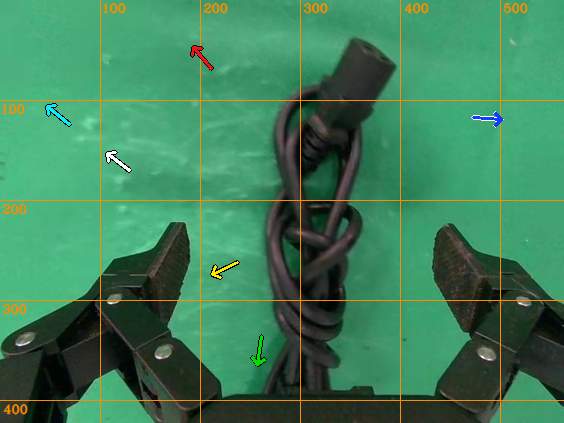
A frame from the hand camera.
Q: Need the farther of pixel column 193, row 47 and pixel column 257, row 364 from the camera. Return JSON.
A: {"value": "pixel column 257, row 364"}
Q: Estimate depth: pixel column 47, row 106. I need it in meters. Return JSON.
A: {"value_m": 0.214}
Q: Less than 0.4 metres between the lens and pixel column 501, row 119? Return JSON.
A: {"value": true}
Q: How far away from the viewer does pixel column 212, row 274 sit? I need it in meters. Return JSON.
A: {"value_m": 0.238}
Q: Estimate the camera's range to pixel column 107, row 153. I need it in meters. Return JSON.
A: {"value_m": 0.221}
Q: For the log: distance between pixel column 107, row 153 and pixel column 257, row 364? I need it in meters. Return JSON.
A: {"value_m": 0.162}
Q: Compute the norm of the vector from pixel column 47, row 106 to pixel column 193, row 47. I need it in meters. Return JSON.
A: {"value_m": 0.088}
